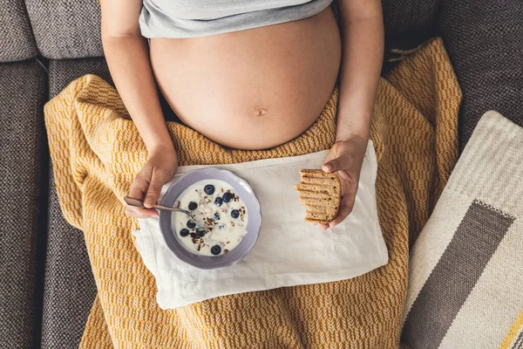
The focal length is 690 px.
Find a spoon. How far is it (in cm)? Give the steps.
Pixel: (160, 207)
Edge pixels: (124, 198), (213, 227)
Size in the image = √((213 - 124)² + (227 - 198)²) = 94 px
Real size ≈ 14.3 cm
Depth = focal length · real size / size in the image = 690 · 14.3 / 94 = 105.0 cm
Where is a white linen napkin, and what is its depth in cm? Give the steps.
Pixel: (276, 239)
Edge pixels: (151, 270), (376, 211)
Size in the image = √((376 - 151)² + (270 - 211)²) = 233 px
Real size ≈ 39.1 cm
Depth = focal length · real size / size in the image = 690 · 39.1 / 233 = 115.8 cm
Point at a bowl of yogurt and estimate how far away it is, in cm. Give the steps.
Pixel: (211, 218)
Edge pixels: (208, 167), (213, 268)
Size in the image = √((213 - 208)² + (268 - 167)²) = 101 px
Real size ≈ 16.3 cm
Depth = focal length · real size / size in the image = 690 · 16.3 / 101 = 111.4 cm
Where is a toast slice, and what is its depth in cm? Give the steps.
Pixel: (319, 195)
Edge pixels: (313, 169), (326, 222)
Size in the image = √((326 - 313)² + (222 - 169)²) = 55 px
Real size ≈ 8.7 cm
Depth = focal length · real size / size in the image = 690 · 8.7 / 55 = 109.1 cm
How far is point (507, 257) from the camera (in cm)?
112.5
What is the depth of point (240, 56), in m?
1.143
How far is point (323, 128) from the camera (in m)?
1.212
